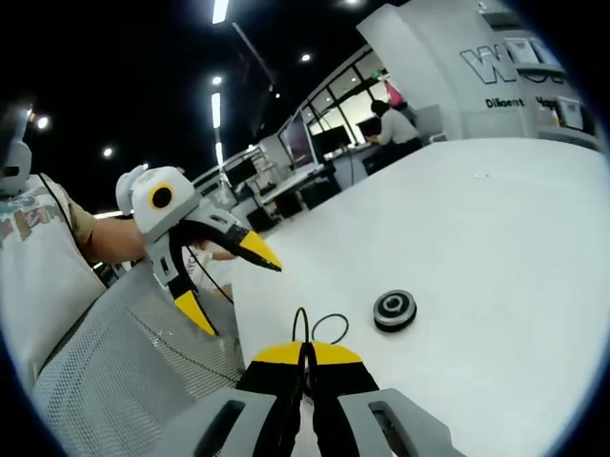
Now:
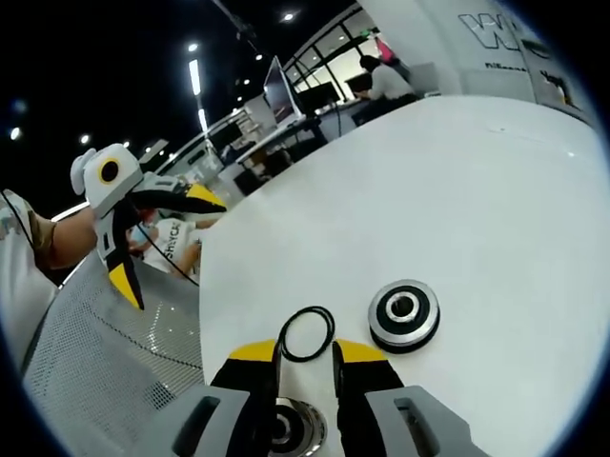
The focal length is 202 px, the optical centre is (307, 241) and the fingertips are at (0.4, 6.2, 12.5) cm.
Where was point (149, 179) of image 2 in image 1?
[204, 208]
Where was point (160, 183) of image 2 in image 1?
[215, 217]
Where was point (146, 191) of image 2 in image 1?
[200, 224]
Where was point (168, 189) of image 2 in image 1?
[222, 230]
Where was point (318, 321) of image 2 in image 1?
[336, 322]
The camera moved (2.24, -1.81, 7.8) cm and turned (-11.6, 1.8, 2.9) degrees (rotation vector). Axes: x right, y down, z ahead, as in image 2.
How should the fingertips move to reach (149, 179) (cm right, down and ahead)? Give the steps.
Same point in image 1: (204, 208)
Lens distortion: too large to triangulate
Depth by eye ≈ 18.0 cm
Right of the camera ≈ -19.2 cm
Down from the camera ≈ -7.5 cm
Offset = (right, down, depth) - fingertips = (-19.2, -7.5, 18.0) - (0.4, 6.2, 12.5) = (-19.6, -13.7, 5.5) cm
If I closed now, would that point be between the fingertips? no
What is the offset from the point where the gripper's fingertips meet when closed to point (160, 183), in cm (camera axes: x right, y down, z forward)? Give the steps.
Same point in image 1: (215, 217)
Lens distortion: too large to triangulate
Depth by eye ≈ 18.1 cm
Right of the camera ≈ -17.0 cm
Down from the camera ≈ -6.7 cm
Offset = (right, down, depth) - fingertips = (-17.0, -6.7, 18.1) - (0.4, 6.2, 12.5) = (-17.4, -12.9, 5.6) cm
If I closed now, would that point be between the fingertips? no
